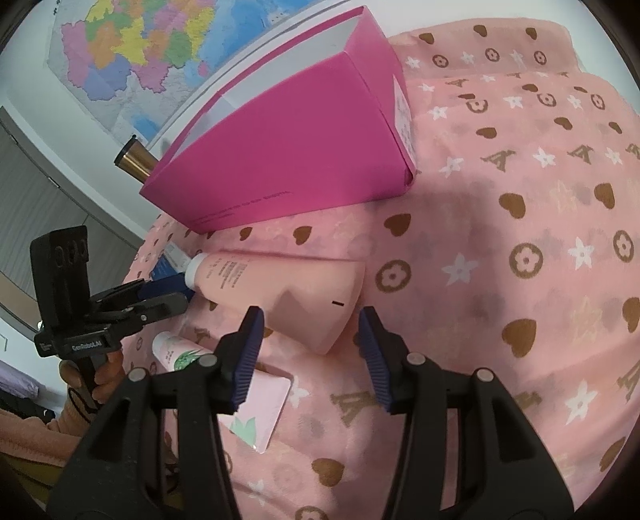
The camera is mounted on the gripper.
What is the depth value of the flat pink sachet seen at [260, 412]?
11.9 cm
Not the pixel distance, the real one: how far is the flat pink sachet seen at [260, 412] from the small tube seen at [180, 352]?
8.6 cm
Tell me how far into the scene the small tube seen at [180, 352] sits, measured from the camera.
16.2 cm
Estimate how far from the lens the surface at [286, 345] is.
14.8 cm
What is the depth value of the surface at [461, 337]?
9.4 cm
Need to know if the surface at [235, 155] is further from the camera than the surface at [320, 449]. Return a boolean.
True
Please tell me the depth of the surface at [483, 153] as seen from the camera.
13.3 cm
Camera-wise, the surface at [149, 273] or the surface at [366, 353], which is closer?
The surface at [366, 353]
